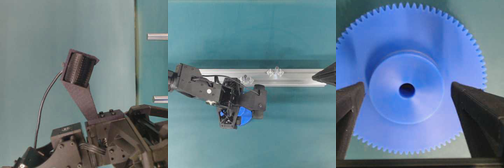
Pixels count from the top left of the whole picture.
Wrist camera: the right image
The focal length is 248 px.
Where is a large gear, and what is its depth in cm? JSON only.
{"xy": [406, 45], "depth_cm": 18.6}
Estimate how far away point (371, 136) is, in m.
0.206
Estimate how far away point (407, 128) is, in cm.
20.4
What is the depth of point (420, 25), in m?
0.183
